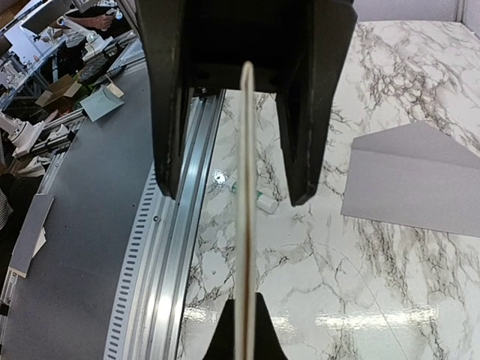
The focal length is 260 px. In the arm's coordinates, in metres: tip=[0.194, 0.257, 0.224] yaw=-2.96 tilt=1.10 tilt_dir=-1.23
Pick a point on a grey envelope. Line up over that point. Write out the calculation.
Grey envelope: pixel (412, 178)
Where the gripper would land: (288, 327)
Gap right in the image ~ 0.201 m
Gap up in the image ~ 0.164 m
Image right, in the arm's axes = (cos(yaw), sin(yaw)) = (cos(-2.96), sin(-2.96)) = (-0.984, -0.181)
Image up, in the arm's axes = (-sin(yaw), cos(yaw)) = (0.181, -0.984)
Move = gap right * image right + gap up * image up = 0.201 * (-0.984, -0.181) + 0.164 * (0.181, -0.984) = (-0.168, -0.198) m
Target = tip + move = (0.194, 0.257) + (-0.168, -0.198) = (0.026, 0.059) m
Distance to move = sqrt((-0.168)**2 + (-0.198)**2) = 0.260 m
Lined up before the move (within 0.02 m)? 0.260 >= 0.02, so no
